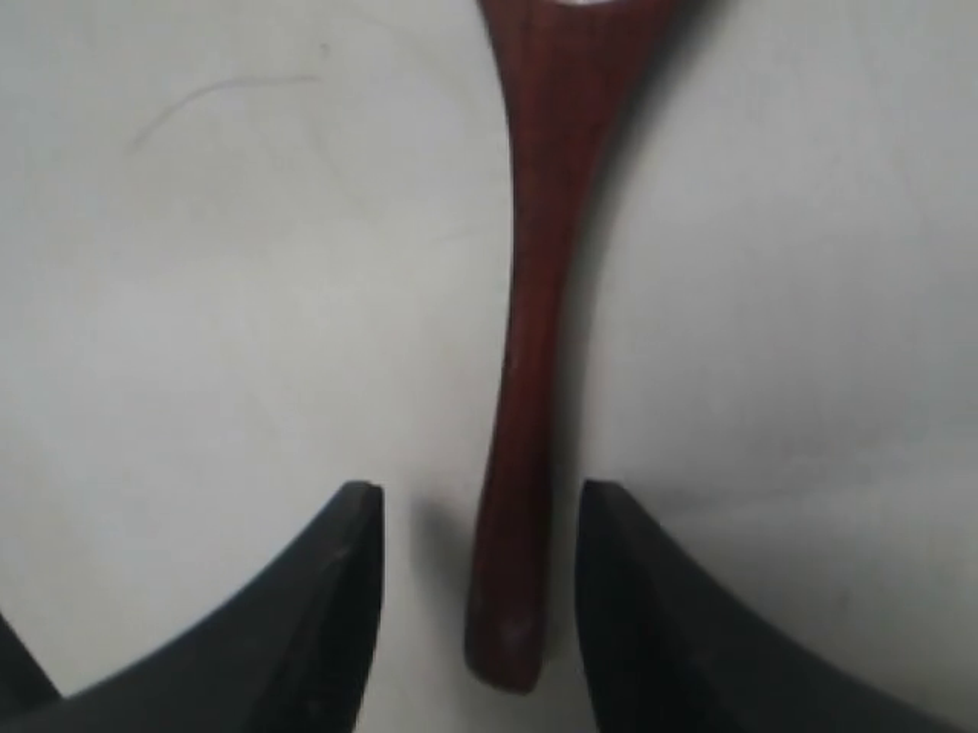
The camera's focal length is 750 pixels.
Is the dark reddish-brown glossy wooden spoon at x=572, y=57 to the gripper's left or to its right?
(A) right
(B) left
(A) right

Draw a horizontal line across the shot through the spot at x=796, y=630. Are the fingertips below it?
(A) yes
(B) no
(B) no

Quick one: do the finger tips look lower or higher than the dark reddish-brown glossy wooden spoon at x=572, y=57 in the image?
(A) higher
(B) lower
(B) lower

